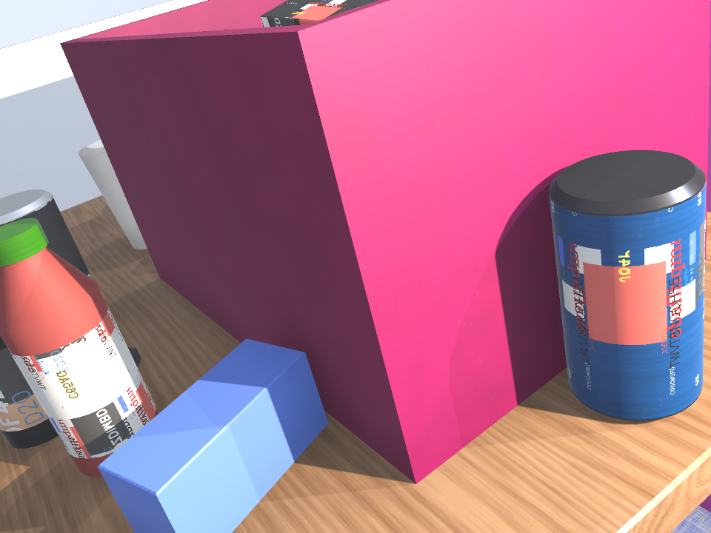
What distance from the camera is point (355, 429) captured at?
1.183 ft

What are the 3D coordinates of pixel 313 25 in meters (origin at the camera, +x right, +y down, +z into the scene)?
(-0.015, -0.085, 0.229)

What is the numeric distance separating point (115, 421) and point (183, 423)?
7.3 centimetres

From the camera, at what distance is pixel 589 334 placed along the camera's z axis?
311 mm

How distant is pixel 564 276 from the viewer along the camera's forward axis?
31.1 centimetres

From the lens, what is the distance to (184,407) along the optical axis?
335mm

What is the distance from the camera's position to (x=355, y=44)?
239mm

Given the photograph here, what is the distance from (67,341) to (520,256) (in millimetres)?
240

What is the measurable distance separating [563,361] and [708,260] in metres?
0.14

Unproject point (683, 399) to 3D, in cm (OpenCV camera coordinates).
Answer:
(16.0, 6.5, 31.7)

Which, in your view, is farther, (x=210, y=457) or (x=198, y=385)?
(x=198, y=385)

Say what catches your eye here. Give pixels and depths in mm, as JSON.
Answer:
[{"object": "can", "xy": [632, 280], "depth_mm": 285}]

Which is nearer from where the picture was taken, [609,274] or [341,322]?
[609,274]

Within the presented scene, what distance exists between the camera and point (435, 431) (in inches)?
12.68

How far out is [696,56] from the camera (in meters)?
0.37

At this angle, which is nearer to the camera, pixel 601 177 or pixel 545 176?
pixel 601 177

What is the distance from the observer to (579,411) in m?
0.34

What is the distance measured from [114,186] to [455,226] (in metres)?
0.47
